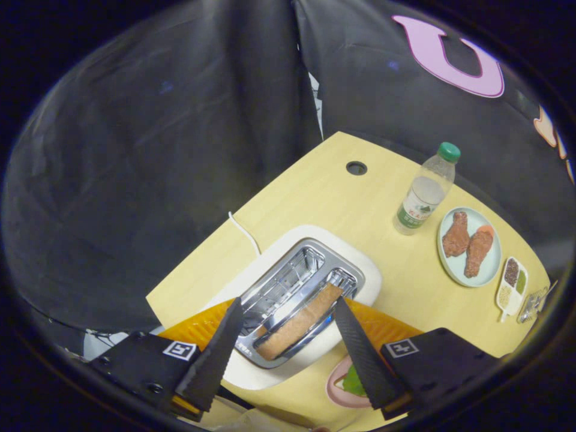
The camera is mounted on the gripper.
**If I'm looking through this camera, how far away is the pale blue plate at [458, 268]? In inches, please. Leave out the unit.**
10.8

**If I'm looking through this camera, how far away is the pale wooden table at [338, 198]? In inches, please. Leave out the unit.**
17.1

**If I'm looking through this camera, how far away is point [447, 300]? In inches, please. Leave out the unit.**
9.9

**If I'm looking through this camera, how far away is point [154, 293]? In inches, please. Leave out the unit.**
13.6

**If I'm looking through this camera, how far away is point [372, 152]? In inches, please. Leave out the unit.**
20.4

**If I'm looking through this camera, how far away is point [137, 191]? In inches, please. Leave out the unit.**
15.8

